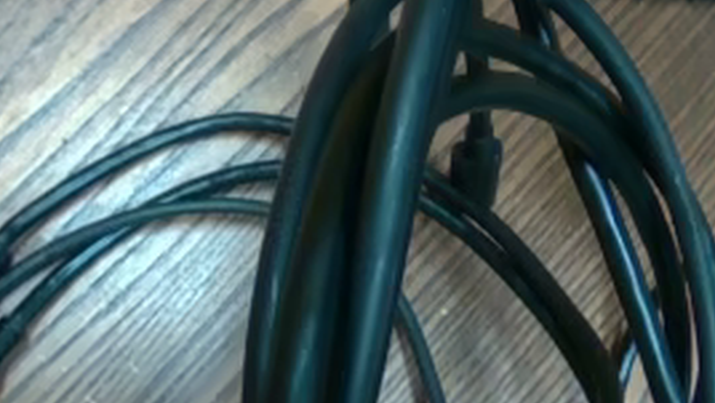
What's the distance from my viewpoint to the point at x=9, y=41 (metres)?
The z-distance from the camera to the point at x=9, y=41 is 0.216 m.
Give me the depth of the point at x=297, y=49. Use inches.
In camera coordinates, the point at x=297, y=49 has a depth of 9.1 in.
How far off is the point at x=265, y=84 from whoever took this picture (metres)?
Relative to the camera, the point at x=265, y=84 sits at a depth of 0.228 m.
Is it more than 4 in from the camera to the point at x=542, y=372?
yes
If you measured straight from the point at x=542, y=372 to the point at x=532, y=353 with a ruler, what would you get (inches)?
Straight-line distance, the point at x=542, y=372 to the point at x=532, y=353: 0.2 in.
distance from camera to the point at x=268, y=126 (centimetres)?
The camera is separated from the point at x=268, y=126 by 22.3 cm.
